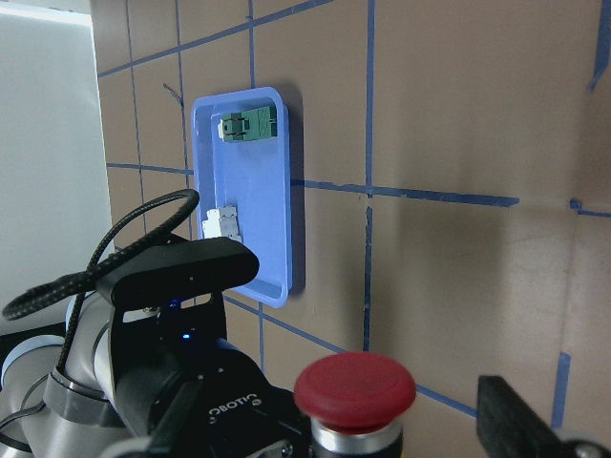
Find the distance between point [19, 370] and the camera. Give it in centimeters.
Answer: The depth is 39.4 centimeters.
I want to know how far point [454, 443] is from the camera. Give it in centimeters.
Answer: Roughly 51.6 centimeters.
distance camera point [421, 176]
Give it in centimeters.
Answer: Approximately 49.7 centimeters.
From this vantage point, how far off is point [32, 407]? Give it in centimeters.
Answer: 34.5 centimeters, roughly.
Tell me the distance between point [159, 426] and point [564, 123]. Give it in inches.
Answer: Best guess: 15.7 inches.
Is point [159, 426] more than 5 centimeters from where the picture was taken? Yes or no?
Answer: yes
